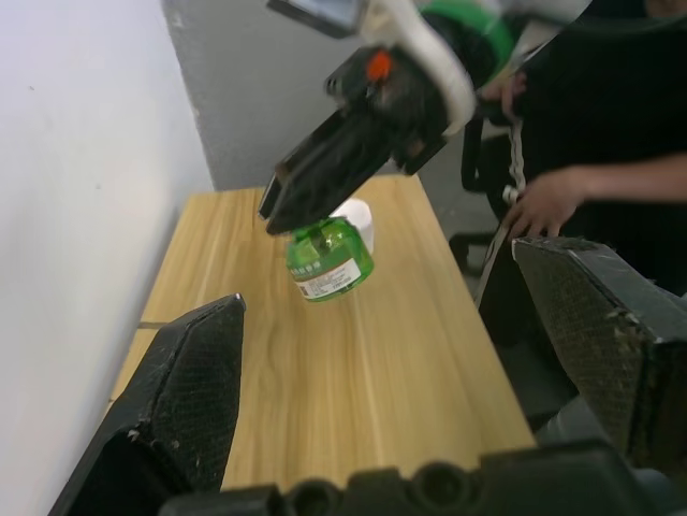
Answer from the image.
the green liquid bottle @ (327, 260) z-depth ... 22 cm
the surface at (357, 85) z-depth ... 20 cm
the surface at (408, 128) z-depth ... 20 cm
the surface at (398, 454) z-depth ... 27 cm
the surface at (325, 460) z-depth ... 26 cm
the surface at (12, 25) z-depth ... 27 cm
